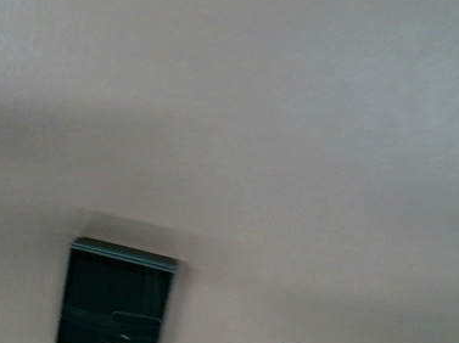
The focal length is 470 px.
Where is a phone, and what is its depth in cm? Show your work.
Position in the image: (113, 307)
Edge pixels: (64, 295), (163, 318)
Size in pixels = √((163 − 64)² + (318 − 295)²) = 102 px
True size ≈ 6.8 cm
Depth = focal length × true size / size in pixels = 470 × 6.8 / 102 = 31.3 cm
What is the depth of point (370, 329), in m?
0.31
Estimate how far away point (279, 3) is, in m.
0.28
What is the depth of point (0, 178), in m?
0.32
